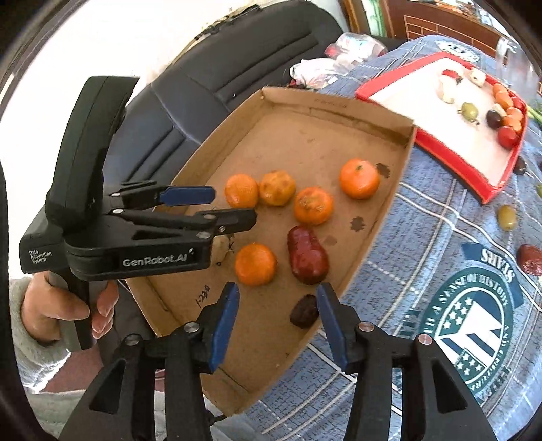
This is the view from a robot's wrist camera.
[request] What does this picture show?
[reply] A hand holds a black gripper over a brown tray of small orange fruits and dark, date-like pieces, beside a patterned cloth and a red-rimmed tray holding more small items.
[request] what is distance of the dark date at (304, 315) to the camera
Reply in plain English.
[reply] Looks like 0.144 meters.
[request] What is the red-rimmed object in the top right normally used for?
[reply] It is normally used for holding or carrying small items such as food.
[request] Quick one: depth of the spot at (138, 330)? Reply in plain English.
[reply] The camera is 0.640 meters from the spot at (138, 330).
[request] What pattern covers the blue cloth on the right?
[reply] Rows of small circles and dots
